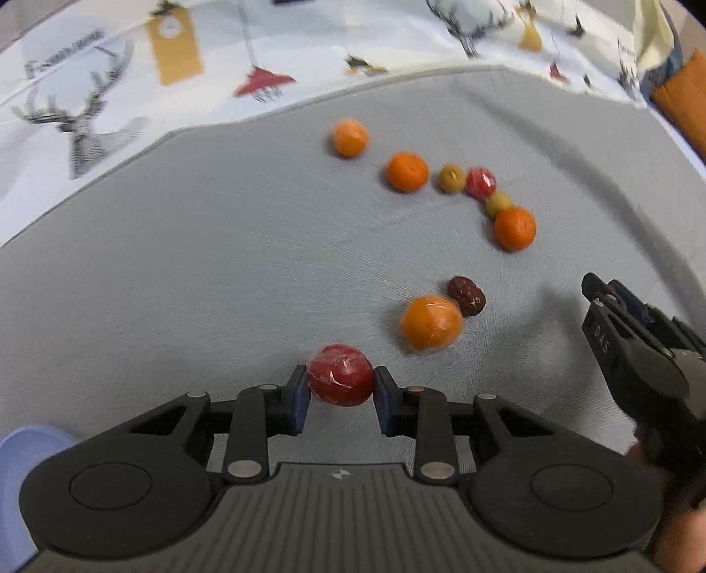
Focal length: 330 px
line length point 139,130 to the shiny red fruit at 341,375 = 373 mm
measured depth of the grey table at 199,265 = 231 mm
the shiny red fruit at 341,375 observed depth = 132 mm
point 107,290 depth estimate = 218 mm
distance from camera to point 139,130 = 300 mm
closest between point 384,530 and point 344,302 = Point 384,530
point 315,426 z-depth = 185 mm
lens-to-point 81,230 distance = 244 mm
